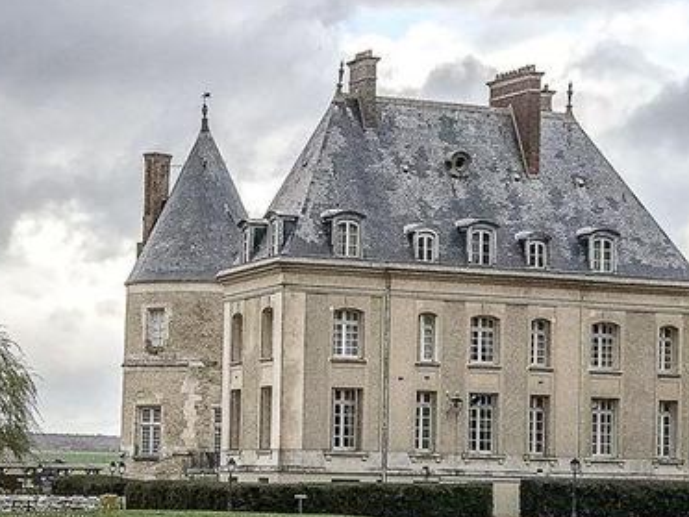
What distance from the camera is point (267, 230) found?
5693 cm

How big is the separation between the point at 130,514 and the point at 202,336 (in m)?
22.4

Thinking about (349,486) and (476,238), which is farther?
(476,238)

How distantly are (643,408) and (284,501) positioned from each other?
52.4 ft

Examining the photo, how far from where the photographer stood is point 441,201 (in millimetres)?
57571

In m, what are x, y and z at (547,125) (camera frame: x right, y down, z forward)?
(6.06, -3.99, 60.77)

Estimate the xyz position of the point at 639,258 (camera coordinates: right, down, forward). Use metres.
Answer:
(8.59, 0.00, 59.00)

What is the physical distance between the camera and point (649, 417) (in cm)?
5800

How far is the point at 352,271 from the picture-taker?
55.2 meters

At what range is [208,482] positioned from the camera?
47128 millimetres

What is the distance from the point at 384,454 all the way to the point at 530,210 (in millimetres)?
8742

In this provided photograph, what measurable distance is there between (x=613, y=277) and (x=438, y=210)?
5.39m

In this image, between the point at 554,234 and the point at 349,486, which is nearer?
the point at 349,486

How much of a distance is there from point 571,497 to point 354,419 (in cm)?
856

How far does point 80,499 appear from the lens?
4563cm

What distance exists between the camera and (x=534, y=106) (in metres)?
59.5

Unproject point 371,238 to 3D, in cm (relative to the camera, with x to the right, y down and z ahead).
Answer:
(74, -56, 5599)

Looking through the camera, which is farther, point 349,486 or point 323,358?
point 323,358

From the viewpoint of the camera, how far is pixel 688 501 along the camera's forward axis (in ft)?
160

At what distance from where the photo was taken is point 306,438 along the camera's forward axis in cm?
5423

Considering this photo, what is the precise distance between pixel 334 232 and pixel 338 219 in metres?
0.37
